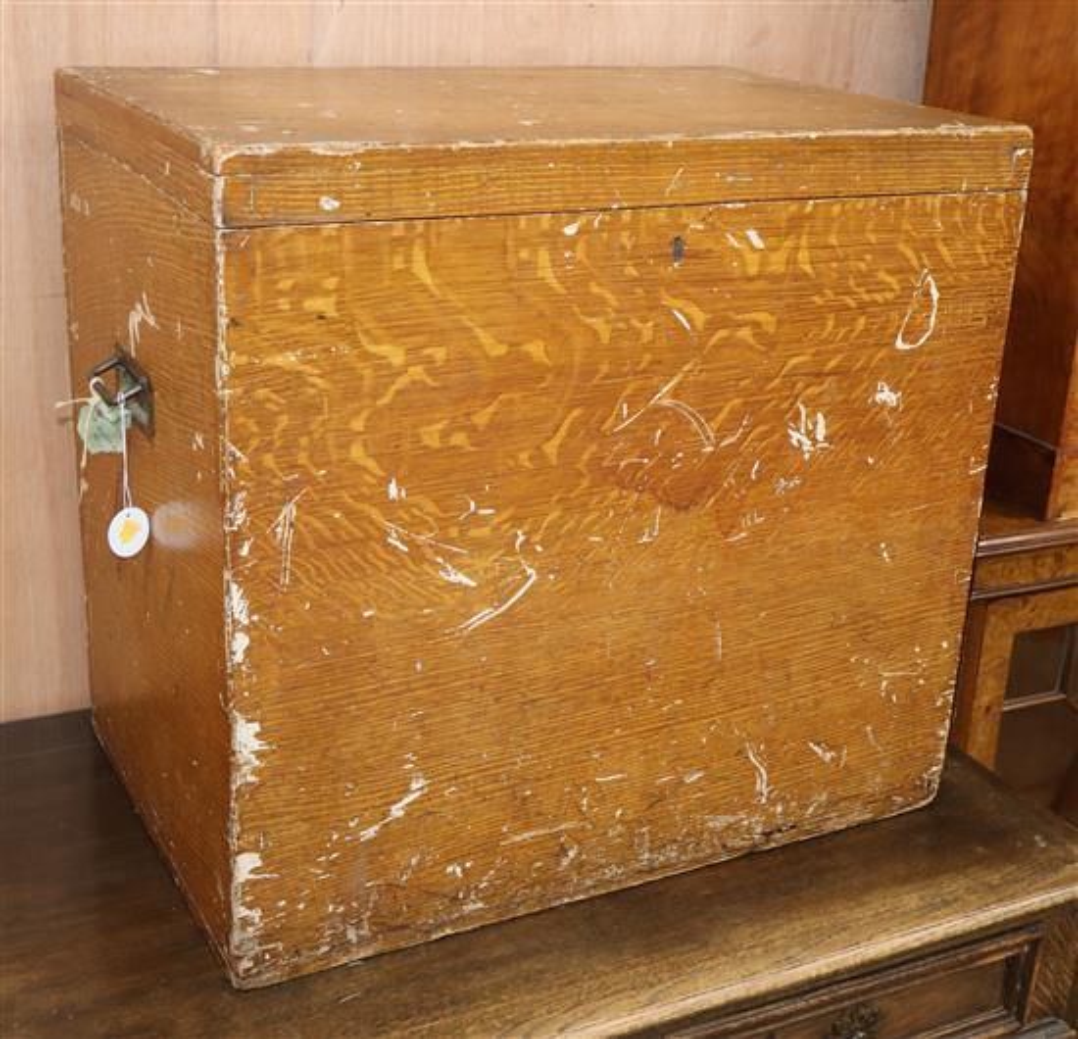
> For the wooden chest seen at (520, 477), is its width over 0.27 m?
Yes
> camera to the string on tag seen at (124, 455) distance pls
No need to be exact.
The camera sees the string on tag seen at (124, 455) at a depth of 1.8 m.
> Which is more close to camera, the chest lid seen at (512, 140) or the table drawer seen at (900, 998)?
Between the chest lid seen at (512, 140) and the table drawer seen at (900, 998), the one more in the foreground is the chest lid.
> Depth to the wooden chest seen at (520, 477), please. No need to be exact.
The wooden chest seen at (520, 477) lies at roughly 1.7 m from the camera.
